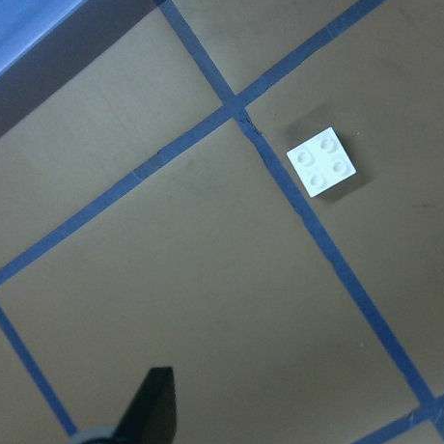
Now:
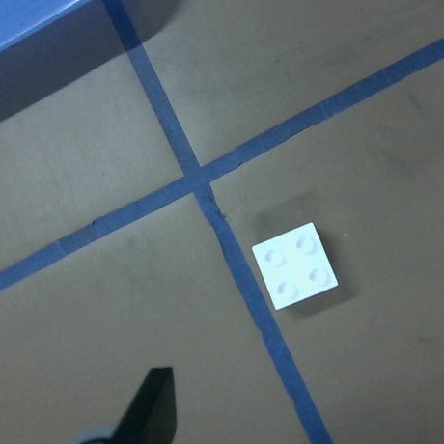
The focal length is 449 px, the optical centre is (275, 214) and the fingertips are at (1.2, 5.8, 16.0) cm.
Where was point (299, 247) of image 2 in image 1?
[323, 147]
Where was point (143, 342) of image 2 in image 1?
[213, 236]
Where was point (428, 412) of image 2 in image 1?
[435, 258]
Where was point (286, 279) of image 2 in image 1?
[316, 173]
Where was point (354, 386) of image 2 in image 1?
[377, 247]
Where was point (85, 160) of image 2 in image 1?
[142, 103]
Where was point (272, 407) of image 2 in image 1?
[316, 270]
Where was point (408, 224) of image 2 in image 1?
[407, 117]
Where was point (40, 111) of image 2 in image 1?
[97, 68]
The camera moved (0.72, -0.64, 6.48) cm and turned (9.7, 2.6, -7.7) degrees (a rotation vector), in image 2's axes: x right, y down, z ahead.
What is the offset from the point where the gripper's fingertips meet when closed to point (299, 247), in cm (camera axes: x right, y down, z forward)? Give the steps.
Same point in image 1: (323, 147)
Lens distortion: small
With the camera's turn undone = (323, 147) rotated by (-9.7, -2.6, 7.7) degrees = (305, 229)
Shift in y = 229 − 247 = -18 px
Pixels from centre = 229 − 214 = 15 px
Depth = (focal length × move down − pixels from centre × move ahead) ÷ shift = (449 × (-0.64) − 15 × 6.48) ÷ (-18) = (-287.36 − 97.2) ÷ (-18) = -384.56 ÷ (-18) = 21.4 cm
Right of the camera = (x − centre x) × depth ÷ focal length = (299 − 275) × 21.4 ÷ 449 = 1.1 cm
Down from the camera = (y − centre y) × depth ÷ focal length = (247 − 214) × 21.4 ÷ 449 = 1.6 cm
From the fingertips = (right, down, depth) − fingertips = (1.1, 1.6, 21.4) − (1.2, 5.8, 16.0) = (-0.1, -4.2, 5.4) cm
Between the fingers? no
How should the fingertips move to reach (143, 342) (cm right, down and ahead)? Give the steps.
Same point in image 1: (213, 236)
Lens distortion: small
With the camera's turn undone = (213, 236) rotated by (-9.7, -2.6, 7.7) degrees = (183, 304)
Shift in x = 183 − 143 = 40 px
Pixels from centre = 183 − 275 = -92 px
Depth = (focal length × move right − pixels from centre × move ahead) ÷ shift = (449 × 0.72 − (-92) × 6.48) ÷ 40 = (323.28 − (-596.16)) ÷ 40 = 919.44 ÷ 40 = 23.0 cm
Right of the camera = (x − centre x) × depth ÷ focal length = (143 − 275) × 23.0 ÷ 449 = -6.8 cm
Down from the camera = (y − centre y) × depth ÷ focal length = (342 − 214) × 23.0 ÷ 449 = 6.6 cm
From the fingertips = (right, down, depth) − fingertips = (-6.8, 6.6, 23.0) − (1.2, 5.8, 16.0) = (-8.0, 0.8, 7.0) cm
Between the fingers? no
